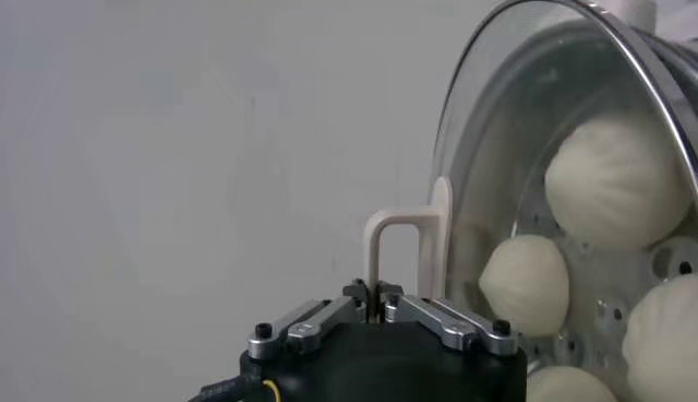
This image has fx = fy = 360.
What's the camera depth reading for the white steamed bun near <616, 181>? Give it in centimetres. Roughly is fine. 19cm
